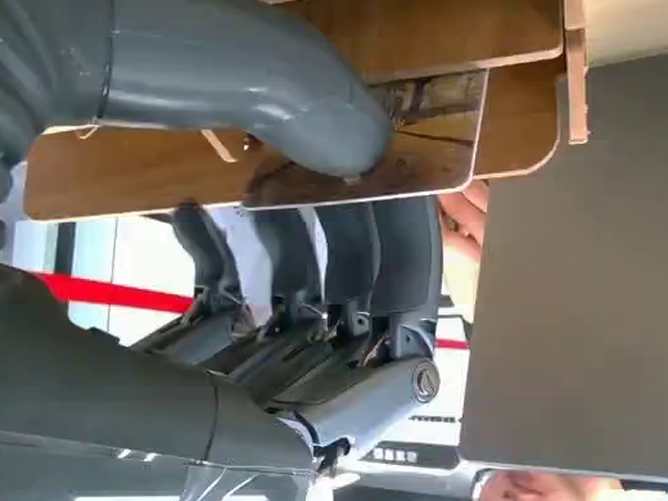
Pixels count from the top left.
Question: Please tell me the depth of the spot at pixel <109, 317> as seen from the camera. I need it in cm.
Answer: I'd estimate 356.6 centimeters.

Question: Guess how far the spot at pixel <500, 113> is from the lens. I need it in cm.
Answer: About 14.9 centimeters.

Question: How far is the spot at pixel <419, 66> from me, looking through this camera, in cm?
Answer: It's 13.1 centimeters away.

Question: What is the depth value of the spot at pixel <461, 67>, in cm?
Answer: 12.8 centimeters, roughly.

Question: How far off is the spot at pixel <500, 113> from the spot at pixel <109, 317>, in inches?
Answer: It's about 146.8 inches.

